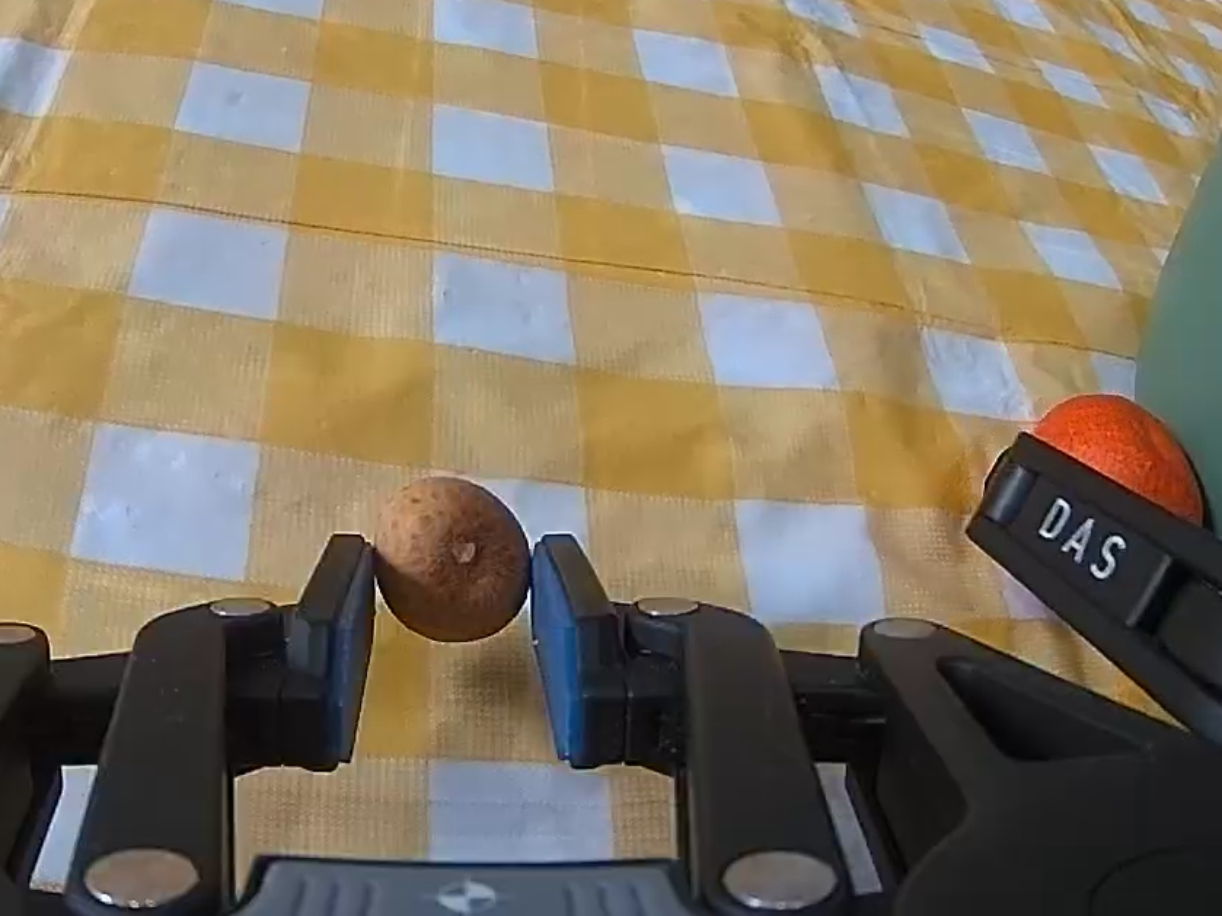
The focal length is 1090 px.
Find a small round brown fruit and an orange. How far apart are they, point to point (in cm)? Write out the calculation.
Small round brown fruit: at (455, 557), depth ≈ 14.5 cm
Orange: at (1101, 433), depth ≈ 19.9 cm
Gap in the image plane ≈ 13.5 cm
Depth gap = 19.9 - 14.5 = 5.4 cm
Straight-line distance = √(gap in the image plane² + depth gap²) = √(13.5² + 5.4²) = 14.5 cm
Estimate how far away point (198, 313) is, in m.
0.212
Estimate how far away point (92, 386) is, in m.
0.194
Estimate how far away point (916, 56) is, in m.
0.361
